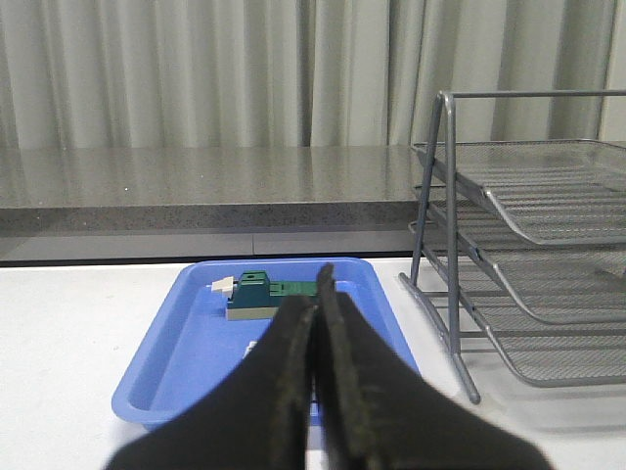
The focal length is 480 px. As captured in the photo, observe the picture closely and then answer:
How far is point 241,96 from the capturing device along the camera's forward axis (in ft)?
3.980

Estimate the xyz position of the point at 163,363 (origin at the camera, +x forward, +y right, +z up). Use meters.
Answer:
(0.478, -0.149, -0.149)

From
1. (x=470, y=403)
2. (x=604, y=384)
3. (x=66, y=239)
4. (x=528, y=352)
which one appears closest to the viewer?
(x=604, y=384)

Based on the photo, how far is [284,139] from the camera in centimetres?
127.5

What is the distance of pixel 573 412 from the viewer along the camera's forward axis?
42.3 centimetres

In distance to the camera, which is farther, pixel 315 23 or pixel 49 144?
pixel 49 144

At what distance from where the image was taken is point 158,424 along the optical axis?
1.220 ft

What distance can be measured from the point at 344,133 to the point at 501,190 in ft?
2.526

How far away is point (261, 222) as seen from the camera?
2.457ft

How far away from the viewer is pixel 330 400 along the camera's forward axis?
0.281ft

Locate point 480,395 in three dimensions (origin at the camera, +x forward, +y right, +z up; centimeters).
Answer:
(44.9, 15.5, -16.9)

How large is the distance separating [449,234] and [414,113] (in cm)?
85.0

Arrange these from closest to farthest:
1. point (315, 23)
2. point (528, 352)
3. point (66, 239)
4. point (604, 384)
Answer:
point (604, 384) < point (528, 352) < point (66, 239) < point (315, 23)

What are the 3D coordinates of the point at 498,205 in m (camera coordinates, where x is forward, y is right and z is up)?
(0.395, 0.151, 0.007)

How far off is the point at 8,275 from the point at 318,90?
2.633 feet

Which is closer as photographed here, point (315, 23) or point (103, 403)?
point (103, 403)

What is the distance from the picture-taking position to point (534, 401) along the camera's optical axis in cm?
43.7

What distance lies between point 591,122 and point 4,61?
1520 mm

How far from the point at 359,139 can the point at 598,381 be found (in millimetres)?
960

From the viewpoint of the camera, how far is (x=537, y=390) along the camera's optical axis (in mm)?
453

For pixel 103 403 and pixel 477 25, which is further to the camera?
pixel 477 25

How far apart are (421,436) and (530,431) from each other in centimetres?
40.8

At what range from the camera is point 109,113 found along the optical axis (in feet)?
4.136
